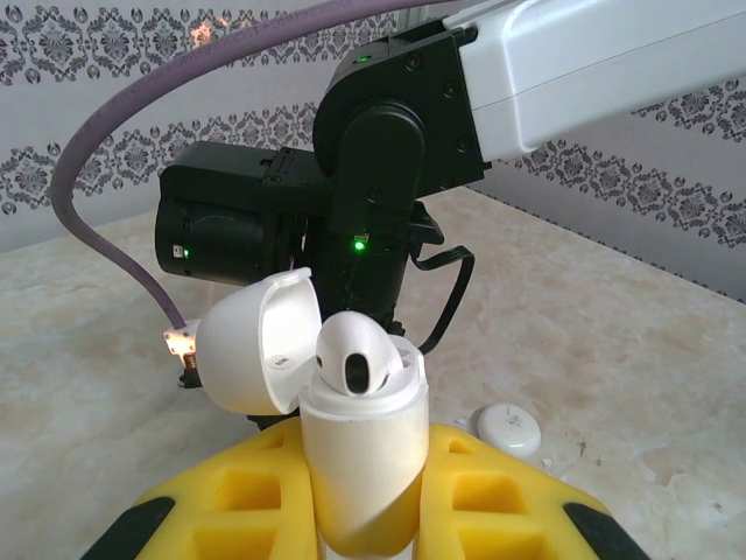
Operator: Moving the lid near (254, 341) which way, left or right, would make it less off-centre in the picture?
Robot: Right
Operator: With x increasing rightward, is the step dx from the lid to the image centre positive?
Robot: Yes
